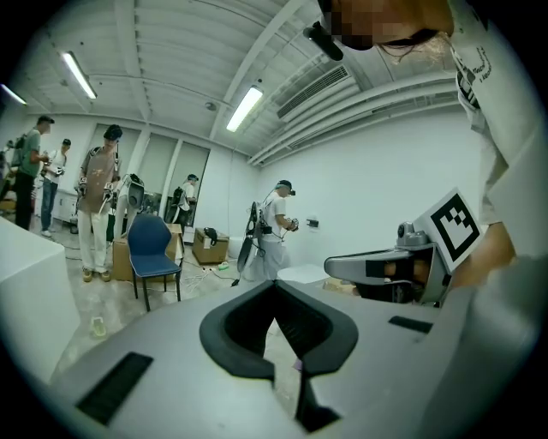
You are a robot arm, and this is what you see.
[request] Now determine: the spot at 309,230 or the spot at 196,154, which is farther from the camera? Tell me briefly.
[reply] The spot at 196,154, it's more distant.
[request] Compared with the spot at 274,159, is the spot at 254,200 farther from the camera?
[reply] Yes
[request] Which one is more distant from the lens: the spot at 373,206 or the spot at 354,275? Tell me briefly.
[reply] the spot at 373,206
